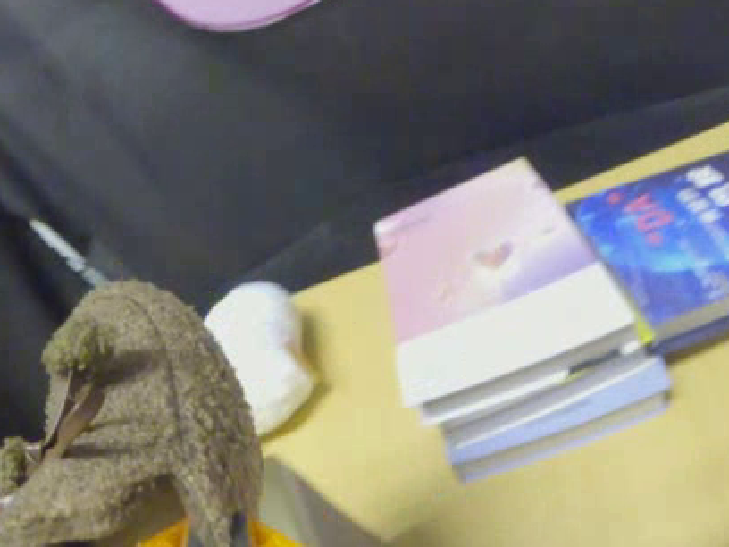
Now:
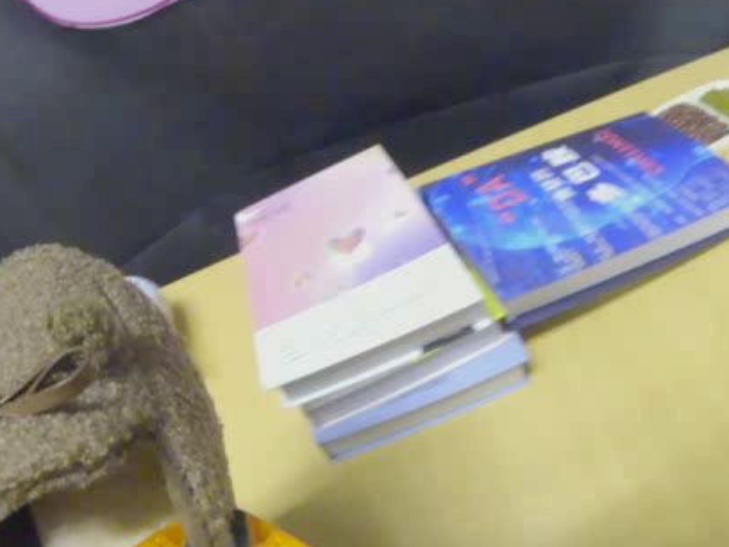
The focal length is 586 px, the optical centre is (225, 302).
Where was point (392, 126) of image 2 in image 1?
[532, 139]
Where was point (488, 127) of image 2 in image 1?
[628, 144]
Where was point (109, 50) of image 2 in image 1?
[243, 53]
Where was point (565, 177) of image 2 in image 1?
[711, 199]
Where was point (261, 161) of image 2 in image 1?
[400, 171]
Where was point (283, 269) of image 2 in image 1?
[426, 282]
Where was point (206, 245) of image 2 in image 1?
[340, 255]
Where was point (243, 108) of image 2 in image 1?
[382, 116]
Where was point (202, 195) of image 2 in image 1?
[338, 204]
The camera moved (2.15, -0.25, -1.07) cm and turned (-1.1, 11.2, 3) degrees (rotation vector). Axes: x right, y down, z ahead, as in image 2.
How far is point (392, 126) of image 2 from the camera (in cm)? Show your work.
Same point in image 1: (532, 139)
Lens distortion: too large to triangulate
Depth by eye ≈ 69.9 cm
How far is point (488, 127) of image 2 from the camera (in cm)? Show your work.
Same point in image 1: (628, 144)
Lens distortion: too large to triangulate
Depth by eye ≈ 68.9 cm
